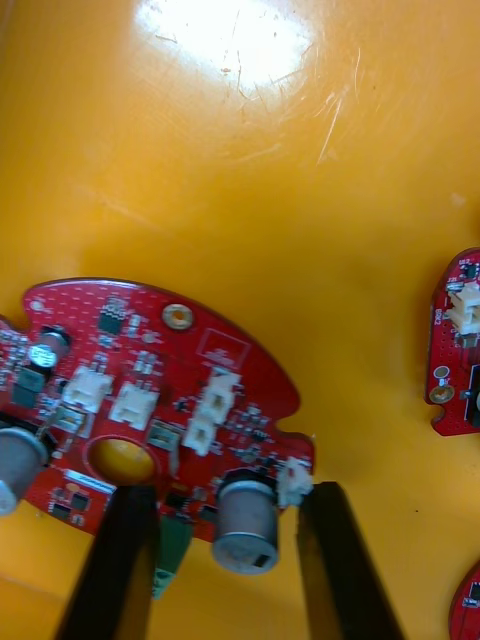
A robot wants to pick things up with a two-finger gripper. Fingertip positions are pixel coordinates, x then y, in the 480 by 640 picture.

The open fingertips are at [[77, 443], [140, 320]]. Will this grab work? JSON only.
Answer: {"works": true}

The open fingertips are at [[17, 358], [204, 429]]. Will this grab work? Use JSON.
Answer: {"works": false, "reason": "blocked"}

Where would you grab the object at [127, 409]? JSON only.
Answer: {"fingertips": [[101, 432], [127, 343]]}

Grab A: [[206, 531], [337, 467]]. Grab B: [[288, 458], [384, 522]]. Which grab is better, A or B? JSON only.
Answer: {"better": "A", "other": "slips"}

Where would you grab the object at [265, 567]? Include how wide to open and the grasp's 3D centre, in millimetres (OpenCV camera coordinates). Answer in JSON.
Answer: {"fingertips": [[198, 475], [285, 540]], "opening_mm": 33, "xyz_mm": [4, 52, 102]}

